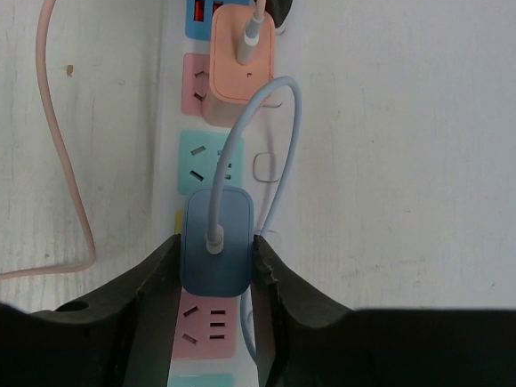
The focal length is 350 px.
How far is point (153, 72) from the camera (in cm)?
20.7
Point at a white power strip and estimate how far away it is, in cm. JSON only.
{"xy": [268, 133], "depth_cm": 21.8}
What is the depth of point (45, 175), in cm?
19.4
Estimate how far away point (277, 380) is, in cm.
7.0
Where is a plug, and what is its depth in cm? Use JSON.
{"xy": [234, 82], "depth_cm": 14.7}
